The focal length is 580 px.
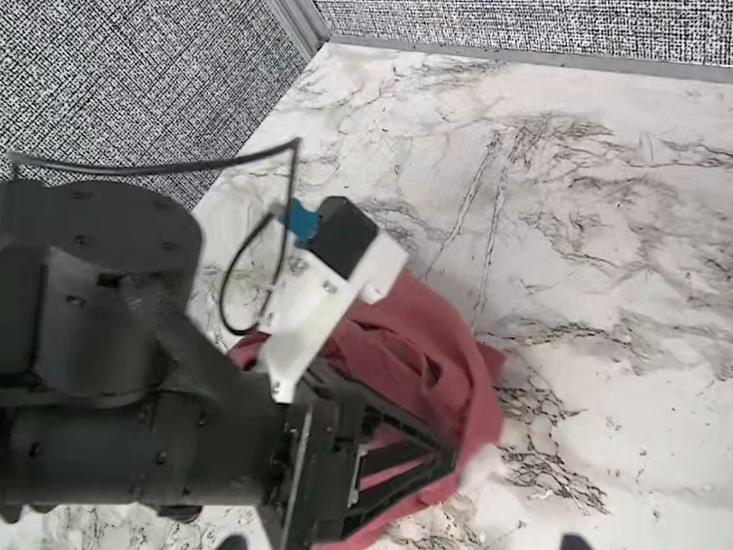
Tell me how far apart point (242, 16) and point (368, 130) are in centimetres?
25.7

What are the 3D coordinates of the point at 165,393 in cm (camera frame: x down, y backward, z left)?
(4.1, -22.7, 7.5)

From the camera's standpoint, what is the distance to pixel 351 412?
25.7cm

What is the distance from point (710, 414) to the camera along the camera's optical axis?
12.79 inches

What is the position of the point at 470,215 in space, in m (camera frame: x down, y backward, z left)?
(-0.050, -0.489, -0.091)

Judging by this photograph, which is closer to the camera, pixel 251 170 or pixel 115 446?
pixel 115 446

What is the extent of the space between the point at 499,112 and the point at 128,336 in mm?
430

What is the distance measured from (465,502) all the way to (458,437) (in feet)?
0.22

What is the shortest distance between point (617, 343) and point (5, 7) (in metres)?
0.63

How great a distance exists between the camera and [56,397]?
202 mm

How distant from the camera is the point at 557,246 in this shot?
431mm

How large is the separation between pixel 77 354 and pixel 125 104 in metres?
0.56

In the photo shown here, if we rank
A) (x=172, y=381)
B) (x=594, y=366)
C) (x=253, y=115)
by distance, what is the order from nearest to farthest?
(x=172, y=381), (x=594, y=366), (x=253, y=115)

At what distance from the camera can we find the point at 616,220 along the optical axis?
0.42m

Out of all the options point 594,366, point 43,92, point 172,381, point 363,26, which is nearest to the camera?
point 172,381

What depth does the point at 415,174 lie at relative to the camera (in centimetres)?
54.7

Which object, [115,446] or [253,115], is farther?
[253,115]

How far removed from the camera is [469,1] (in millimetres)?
570

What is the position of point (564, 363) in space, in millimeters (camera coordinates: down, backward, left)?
(55, -383, -135)

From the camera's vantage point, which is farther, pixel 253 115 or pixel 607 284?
pixel 253 115

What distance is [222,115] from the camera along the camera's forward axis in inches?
29.77

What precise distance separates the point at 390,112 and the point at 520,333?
0.30 meters

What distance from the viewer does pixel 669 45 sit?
459mm
